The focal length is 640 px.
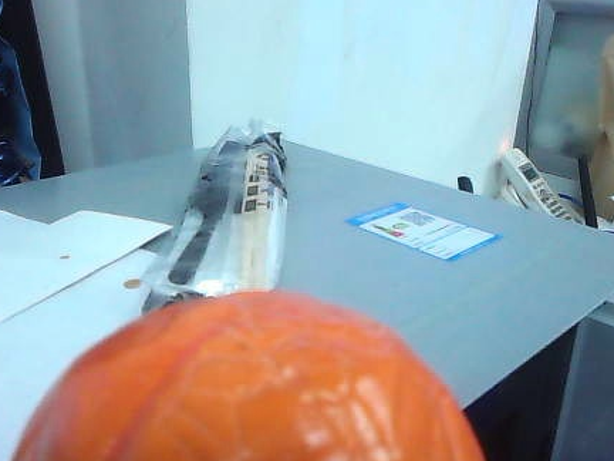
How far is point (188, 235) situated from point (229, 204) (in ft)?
0.110

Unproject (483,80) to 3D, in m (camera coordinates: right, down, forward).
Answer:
(0.245, -0.208, 0.896)

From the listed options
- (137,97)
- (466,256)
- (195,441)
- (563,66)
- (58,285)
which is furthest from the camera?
(563,66)

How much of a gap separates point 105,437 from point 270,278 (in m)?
0.179

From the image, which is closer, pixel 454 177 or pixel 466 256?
pixel 466 256

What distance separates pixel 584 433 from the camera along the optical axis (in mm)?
270

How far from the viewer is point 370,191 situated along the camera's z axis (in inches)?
14.60

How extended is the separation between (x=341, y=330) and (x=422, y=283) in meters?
0.187

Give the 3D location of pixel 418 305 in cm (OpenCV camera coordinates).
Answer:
(4.3, 2.9, 24.8)

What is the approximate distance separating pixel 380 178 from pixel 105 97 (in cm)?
38.5

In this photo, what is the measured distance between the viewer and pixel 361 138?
2.432 feet

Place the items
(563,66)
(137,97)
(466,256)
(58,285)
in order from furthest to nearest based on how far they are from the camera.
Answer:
(563,66) → (137,97) → (466,256) → (58,285)

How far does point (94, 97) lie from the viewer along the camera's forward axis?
0.683 m

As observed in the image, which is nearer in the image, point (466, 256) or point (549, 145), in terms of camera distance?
point (466, 256)

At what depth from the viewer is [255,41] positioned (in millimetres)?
591

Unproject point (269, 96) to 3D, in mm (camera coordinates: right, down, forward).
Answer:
(-36, -129, 621)

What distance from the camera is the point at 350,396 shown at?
0.073 metres

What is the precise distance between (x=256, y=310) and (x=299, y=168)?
32.7 cm

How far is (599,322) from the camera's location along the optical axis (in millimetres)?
252

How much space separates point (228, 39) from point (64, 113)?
0.718 ft

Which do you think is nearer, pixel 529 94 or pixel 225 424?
pixel 225 424

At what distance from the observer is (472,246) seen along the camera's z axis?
0.301m

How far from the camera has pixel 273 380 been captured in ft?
0.235
